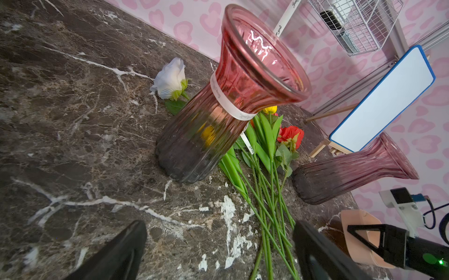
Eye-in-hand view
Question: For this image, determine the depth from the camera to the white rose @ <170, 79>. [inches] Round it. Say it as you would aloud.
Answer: eleven inches

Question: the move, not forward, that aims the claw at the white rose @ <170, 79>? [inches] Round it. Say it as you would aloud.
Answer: three inches left, two inches up

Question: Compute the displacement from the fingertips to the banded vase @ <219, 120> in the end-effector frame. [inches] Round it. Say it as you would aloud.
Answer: zero inches left, one inch up, four inches forward

